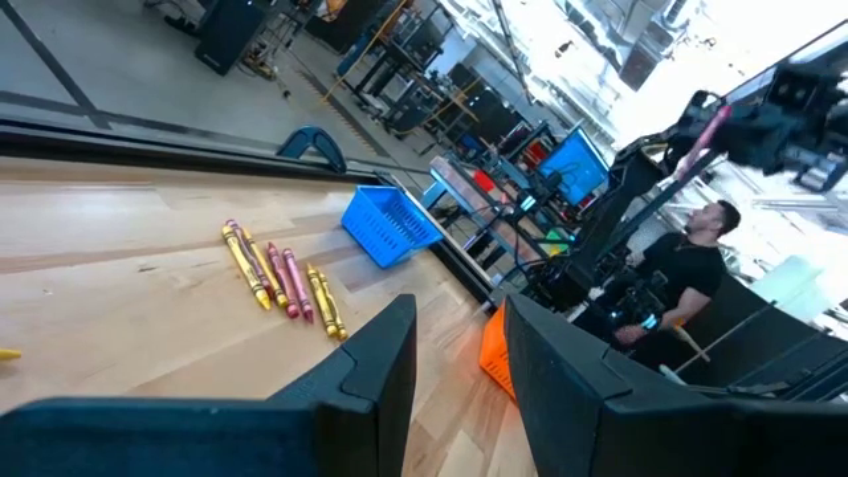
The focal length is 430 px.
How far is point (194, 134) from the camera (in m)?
2.207
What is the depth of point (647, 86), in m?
3.881
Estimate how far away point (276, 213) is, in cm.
47.4
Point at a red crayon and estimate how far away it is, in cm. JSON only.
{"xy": [286, 251], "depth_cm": 42.4}
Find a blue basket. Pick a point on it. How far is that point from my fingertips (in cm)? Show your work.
Where the fingertips would meet: at (466, 317), depth ≈ 11.0 cm
Blue basket: at (384, 220), depth ≈ 54.7 cm
Forward = object depth - fingertip depth = 54.7 - 11.0 = 43.7 cm
Right of the fingertips ≈ -6.4 cm
Down from the fingertips ≈ -4.7 cm
Total distance = sqrt(forward^2 + right^2 + down^2) = sqrt(43.7^2 + (-6.4)^2 + (-4.7)^2) = 44.4 cm
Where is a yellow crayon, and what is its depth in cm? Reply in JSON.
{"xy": [228, 232], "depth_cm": 38.0}
